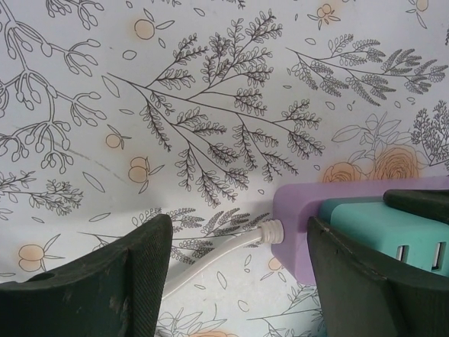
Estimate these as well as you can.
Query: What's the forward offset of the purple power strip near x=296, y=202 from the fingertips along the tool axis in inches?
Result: 0.4 inches.
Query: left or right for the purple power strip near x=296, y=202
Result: Right.
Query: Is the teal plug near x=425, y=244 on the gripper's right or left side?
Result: Right.
